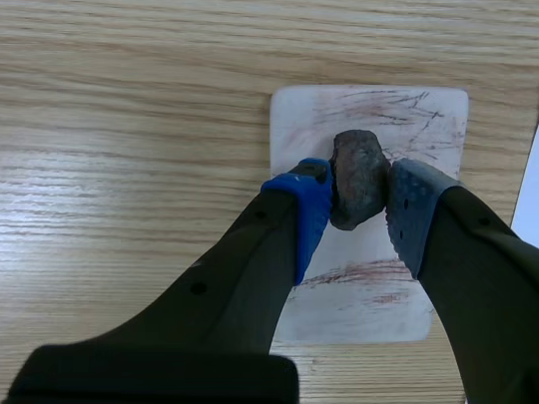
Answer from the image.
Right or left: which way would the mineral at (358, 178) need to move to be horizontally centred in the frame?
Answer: left
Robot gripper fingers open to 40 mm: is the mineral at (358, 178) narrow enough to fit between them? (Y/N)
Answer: Y
